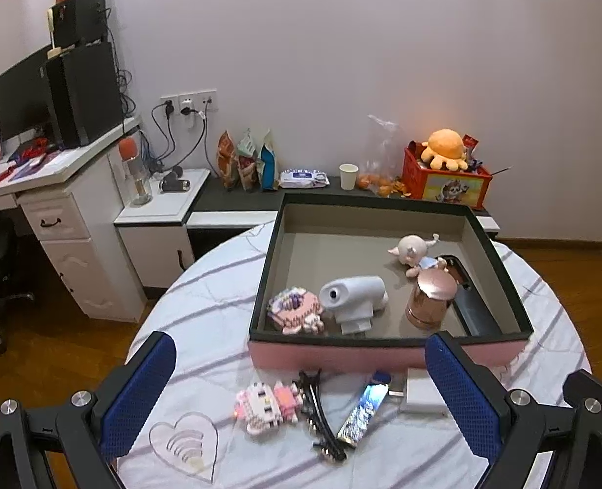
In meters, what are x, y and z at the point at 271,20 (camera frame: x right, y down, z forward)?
(-0.105, -0.831, 0.890)

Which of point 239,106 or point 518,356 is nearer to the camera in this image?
point 518,356

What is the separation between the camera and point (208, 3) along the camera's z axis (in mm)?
832

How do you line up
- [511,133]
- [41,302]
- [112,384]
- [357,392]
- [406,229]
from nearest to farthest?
[112,384], [357,392], [406,229], [511,133], [41,302]

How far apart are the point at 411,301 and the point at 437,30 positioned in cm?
113.3

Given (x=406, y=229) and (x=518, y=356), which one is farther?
(x=406, y=229)

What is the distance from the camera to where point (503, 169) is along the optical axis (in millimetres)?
1212

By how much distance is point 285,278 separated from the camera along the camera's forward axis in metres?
0.371

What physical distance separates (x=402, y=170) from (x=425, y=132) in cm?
20.0

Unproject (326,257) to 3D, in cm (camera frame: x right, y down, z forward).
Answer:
(3.4, 1.8, 40.2)

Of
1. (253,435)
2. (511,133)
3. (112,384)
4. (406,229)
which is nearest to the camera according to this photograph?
(112,384)

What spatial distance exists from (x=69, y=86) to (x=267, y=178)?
84.7 centimetres

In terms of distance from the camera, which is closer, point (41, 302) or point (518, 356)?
point (518, 356)

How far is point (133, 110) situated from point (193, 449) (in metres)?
1.341

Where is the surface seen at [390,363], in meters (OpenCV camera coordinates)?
(0.084, 0.111, 0.258)

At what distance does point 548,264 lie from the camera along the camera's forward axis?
1408mm

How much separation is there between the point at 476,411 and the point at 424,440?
0.204 meters

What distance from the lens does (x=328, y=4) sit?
2.775 feet

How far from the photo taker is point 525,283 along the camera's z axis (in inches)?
13.84

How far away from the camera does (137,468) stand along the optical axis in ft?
0.598

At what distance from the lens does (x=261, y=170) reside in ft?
3.724

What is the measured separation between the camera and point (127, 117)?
1086mm

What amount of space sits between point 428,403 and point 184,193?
43.24 inches
